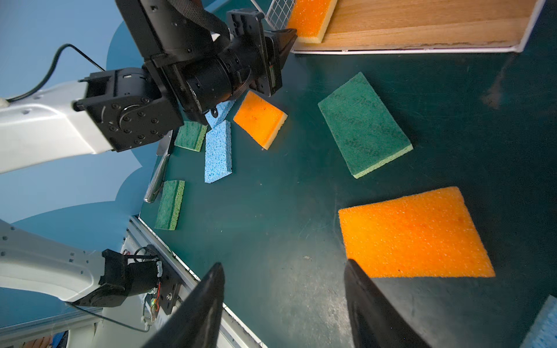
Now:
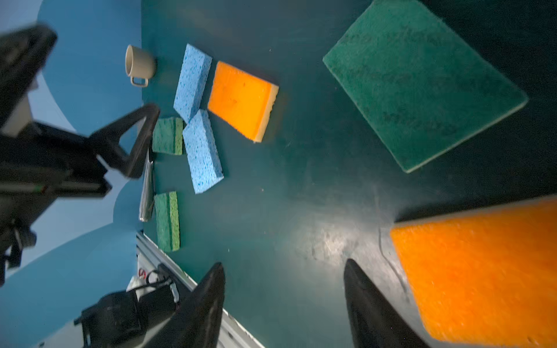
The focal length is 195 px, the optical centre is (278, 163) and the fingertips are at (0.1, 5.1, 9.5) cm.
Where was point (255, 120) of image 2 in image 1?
[267, 133]
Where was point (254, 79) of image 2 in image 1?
[272, 107]
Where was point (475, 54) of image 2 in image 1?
[391, 117]
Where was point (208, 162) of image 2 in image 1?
[222, 159]
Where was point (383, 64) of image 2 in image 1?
[349, 113]
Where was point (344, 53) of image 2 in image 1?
[330, 103]
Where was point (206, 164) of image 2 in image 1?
[220, 160]
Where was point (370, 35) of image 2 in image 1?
[345, 97]
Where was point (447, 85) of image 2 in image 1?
[377, 130]
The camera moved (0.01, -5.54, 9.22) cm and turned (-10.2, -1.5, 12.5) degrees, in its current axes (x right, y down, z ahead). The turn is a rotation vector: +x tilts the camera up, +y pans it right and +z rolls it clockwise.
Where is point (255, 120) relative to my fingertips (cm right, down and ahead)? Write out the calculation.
Same point in image 1: (267, 133)
Lens distortion: small
With the camera's turn undone = (267, 133) rotated by (10.2, 1.5, -12.5) degrees = (261, 99)
Disparity in y = 99 - 120 = -21 px
Pixels from centre = 99 - 163 = -64 px
Depth = (focal length * move down - pixels from centre * move ahead) / disparity = (195 * (-5.54) - (-64) * 9.22) / (-21) = (-1080.3 - (-590.08)) / (-21) = -490.22 / (-21) = 23.3 cm
Right of the camera: about -2.8 cm
Down from the camera: about -4.9 cm
Offset = (right, down, depth) - fingertips = (-2.8, -4.9, 23.3) - (0.1, 5.1, 9.5) = (-2.9, -10.0, 13.8) cm
Between the fingers? no
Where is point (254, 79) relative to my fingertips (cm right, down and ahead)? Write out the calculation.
Same point in image 1: (272, 107)
Lens distortion: small
With the camera's turn undone = (272, 107) rotated by (10.2, 1.5, -12.5) degrees = (260, 70)
Disparity in y = 70 - 79 = -9 px, too small to triangulate
Estimated depth: about 23.8 cm
Right of the camera: about -2.9 cm
Down from the camera: about -9.6 cm
Offset = (right, down, depth) - fingertips = (-2.9, -9.6, 23.8) - (0.1, 5.1, 9.5) = (-3.0, -14.7, 14.3) cm
Between the fingers? no
